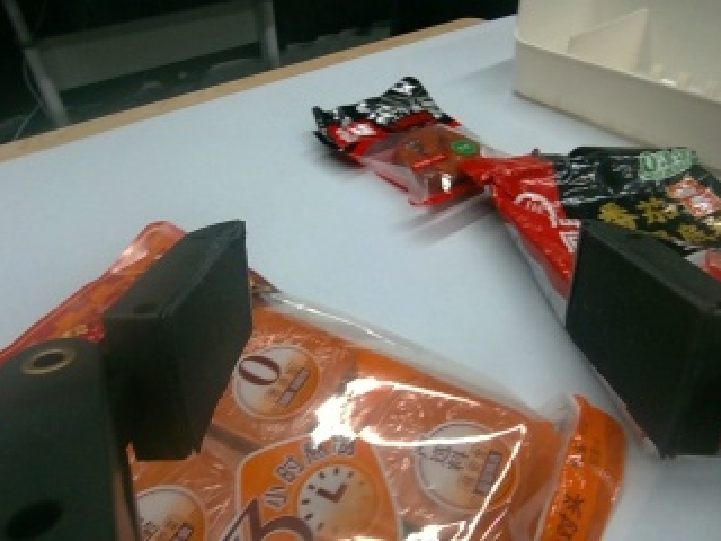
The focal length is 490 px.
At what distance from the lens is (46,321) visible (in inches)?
9.47

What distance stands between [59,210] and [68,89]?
1514 millimetres

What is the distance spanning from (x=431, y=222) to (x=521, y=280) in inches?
2.78

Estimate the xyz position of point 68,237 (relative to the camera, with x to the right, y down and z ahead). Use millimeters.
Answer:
(-177, -20, 303)

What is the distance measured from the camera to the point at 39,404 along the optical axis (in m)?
0.062

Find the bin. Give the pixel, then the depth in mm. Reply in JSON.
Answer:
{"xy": [690, 68], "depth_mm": 431}

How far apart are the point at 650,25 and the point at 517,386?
410 millimetres

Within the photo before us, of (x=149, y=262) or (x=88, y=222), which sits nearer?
(x=149, y=262)

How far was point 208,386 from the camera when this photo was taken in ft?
0.284

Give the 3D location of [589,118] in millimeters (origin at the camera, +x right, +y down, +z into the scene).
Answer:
(192, -128, 401)

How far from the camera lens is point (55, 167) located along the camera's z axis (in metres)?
0.365

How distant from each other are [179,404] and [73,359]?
0.054 feet

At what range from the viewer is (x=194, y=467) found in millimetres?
173

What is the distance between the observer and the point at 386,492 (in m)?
0.162

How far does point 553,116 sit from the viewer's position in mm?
420

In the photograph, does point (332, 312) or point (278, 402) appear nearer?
point (278, 402)

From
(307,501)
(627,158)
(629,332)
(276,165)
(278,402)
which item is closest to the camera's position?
(629,332)

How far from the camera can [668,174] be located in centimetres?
29.8
